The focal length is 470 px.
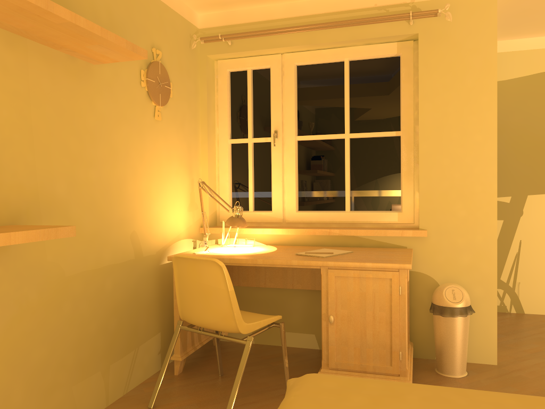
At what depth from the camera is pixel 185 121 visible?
10.7ft

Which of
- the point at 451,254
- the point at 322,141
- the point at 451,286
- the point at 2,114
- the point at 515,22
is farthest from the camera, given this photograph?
the point at 515,22

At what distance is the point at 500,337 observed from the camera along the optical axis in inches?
137

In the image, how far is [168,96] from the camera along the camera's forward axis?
300 cm

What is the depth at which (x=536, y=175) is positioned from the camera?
4.09m

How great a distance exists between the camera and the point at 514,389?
8.46 feet

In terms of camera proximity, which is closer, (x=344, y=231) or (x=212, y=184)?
(x=344, y=231)

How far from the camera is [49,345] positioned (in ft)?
6.73

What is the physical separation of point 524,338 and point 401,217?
1.35 metres

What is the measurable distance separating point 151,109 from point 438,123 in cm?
179

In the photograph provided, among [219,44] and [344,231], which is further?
[219,44]

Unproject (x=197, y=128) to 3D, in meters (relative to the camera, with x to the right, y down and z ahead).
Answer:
(-0.55, -0.55, 3.44)

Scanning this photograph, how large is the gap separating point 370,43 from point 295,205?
1.24 meters

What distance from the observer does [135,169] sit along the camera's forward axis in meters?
2.68

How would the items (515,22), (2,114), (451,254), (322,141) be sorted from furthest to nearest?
1. (515,22)
2. (322,141)
3. (451,254)
4. (2,114)

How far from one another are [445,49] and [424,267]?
139 centimetres

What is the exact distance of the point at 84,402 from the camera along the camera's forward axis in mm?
2263

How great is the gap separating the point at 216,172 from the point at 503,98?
261cm

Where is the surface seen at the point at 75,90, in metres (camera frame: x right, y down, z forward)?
(-0.92, -0.54, 2.22)

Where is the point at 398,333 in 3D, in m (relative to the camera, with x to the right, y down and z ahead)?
(0.65, 0.66, 2.44)

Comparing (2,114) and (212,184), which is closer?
(2,114)

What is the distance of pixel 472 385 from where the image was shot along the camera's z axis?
264 cm

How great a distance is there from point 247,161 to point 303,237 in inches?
28.9
